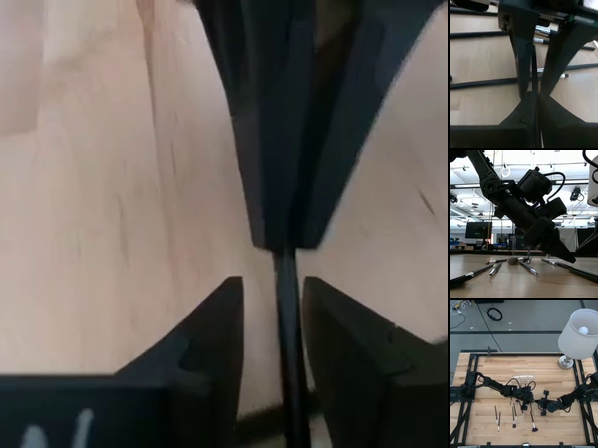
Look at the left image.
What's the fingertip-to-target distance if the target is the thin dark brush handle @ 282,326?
0.009 m.

